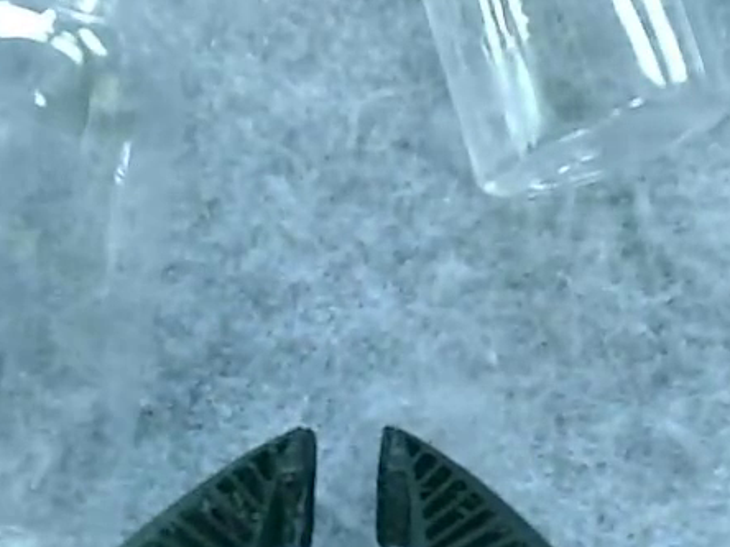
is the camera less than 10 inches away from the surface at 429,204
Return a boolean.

true

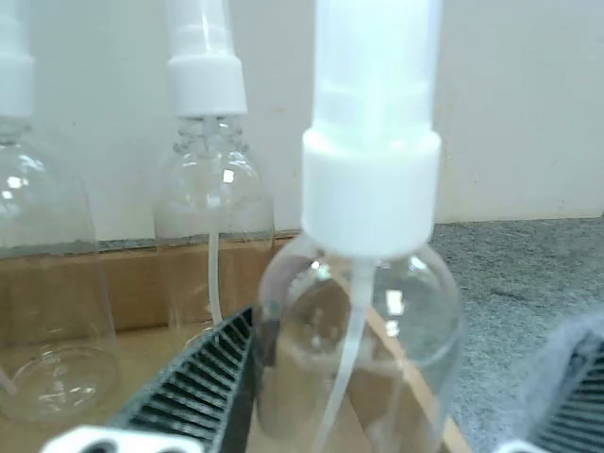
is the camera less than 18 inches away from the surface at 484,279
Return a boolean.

true

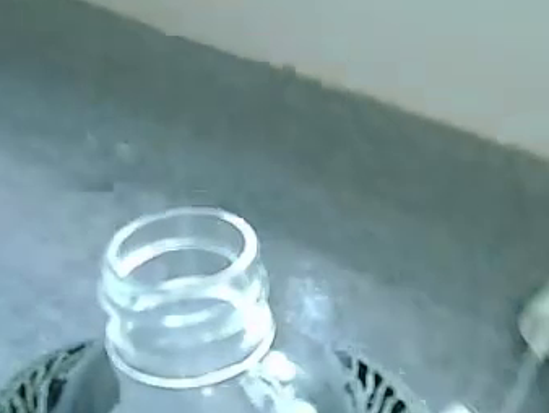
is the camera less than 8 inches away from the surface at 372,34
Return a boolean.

false

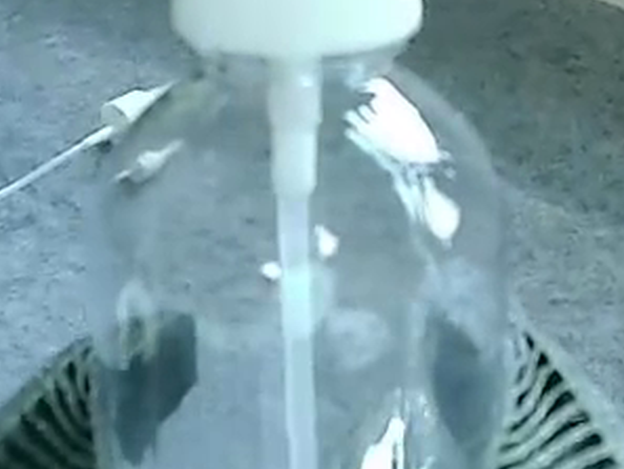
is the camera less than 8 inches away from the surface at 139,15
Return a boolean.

false

